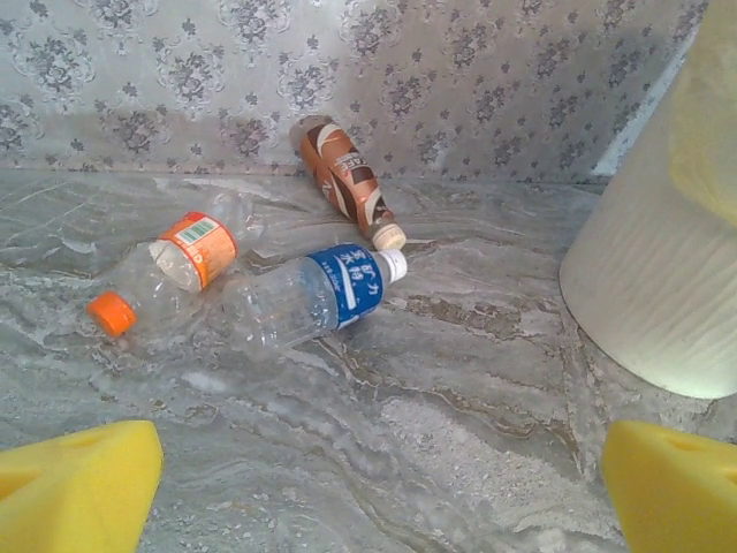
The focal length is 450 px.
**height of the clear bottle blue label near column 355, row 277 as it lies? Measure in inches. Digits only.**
2.5

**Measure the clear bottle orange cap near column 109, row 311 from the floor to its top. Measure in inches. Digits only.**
1.6

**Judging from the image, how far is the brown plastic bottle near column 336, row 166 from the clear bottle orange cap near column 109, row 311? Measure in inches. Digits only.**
10.2

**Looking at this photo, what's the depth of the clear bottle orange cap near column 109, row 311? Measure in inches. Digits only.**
12.5

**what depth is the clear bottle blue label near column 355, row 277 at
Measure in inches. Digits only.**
14.4

